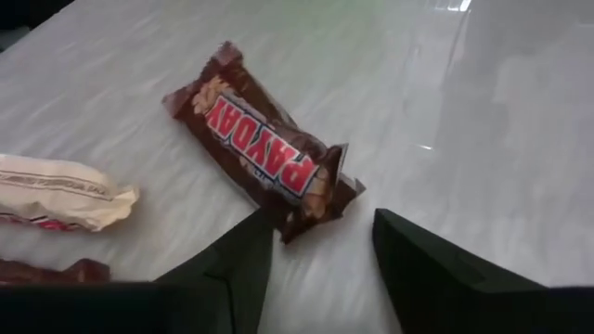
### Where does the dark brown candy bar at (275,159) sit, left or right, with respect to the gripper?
left

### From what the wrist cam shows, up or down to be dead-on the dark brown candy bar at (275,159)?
up

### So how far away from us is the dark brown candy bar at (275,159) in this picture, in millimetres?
about 102 millimetres

